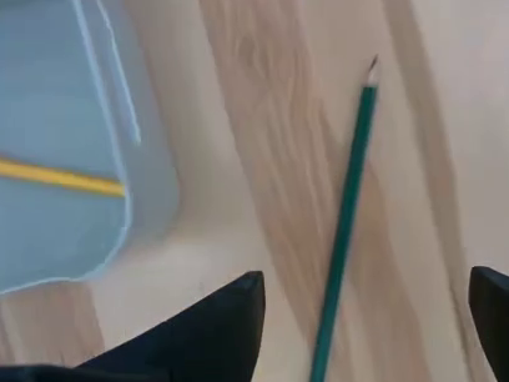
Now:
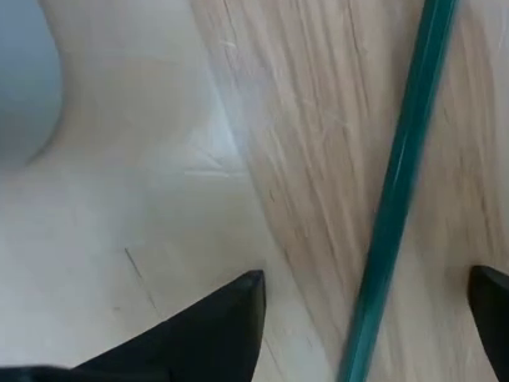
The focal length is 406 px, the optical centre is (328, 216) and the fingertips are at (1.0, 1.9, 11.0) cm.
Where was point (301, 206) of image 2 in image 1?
[291, 255]
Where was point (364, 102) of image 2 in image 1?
[322, 205]
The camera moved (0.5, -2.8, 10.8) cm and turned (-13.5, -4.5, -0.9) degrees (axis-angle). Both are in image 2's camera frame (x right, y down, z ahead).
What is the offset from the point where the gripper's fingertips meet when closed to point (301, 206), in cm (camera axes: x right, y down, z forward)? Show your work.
Match in image 1: (291, 255)
Lens distortion: small
Without the rotation = (291, 255) rotated by (13.5, 4.5, 0.9) degrees = (323, 158)
Disparity in y = 158 - 206 = -48 px
Pixels from centre = 158 - 216 = -58 px
Depth = (focal length · move down - pixels from centre · move ahead) / disparity = (406 · (-2.8) - (-58) · 10.8) / (-48) = (-1136.8 - (-626.4)) / (-48) = -510.4 / (-48) = 10.6 cm
Right of the camera = (x - centre x) · depth / focal length = (301 - 328) · 10.6 / 406 = -0.7 cm
Down from the camera = (y - centre y) · depth / focal length = (206 - 216) · 10.6 / 406 = -0.3 cm
Offset = (right, down, depth) - fingertips = (-0.7, -0.3, 10.6) - (1.0, 1.9, 11.0) = (-1.7, -2.2, -0.4) cm
Between the fingers? no
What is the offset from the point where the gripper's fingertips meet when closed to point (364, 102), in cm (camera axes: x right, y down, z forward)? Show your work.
Match in image 1: (322, 205)
Lens distortion: small
Without the rotation = (322, 205) rotated by (13.5, 4.5, 0.9) degrees = (355, 107)
Disparity in x = 355 - 364 = -9 px, too small to triangulate
Estimated depth ≈ 9.5 cm
Right of the camera = (x - centre x) · depth / focal length = (364 - 328) · 9.5 / 406 = 0.8 cm
Down from the camera = (y - centre y) · depth / focal length = (102 - 216) · 9.5 / 406 = -2.7 cm
Offset = (right, down, depth) - fingertips = (0.8, -2.7, 9.5) - (1.0, 1.9, 11.0) = (-0.2, -4.6, -1.5) cm
Between the fingers? no
